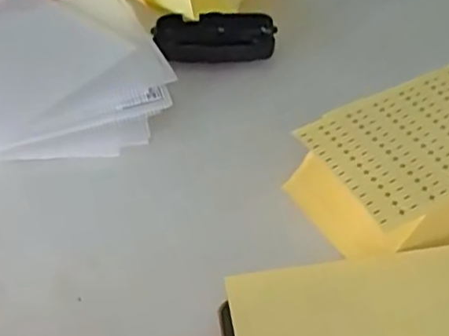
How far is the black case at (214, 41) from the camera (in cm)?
59.5
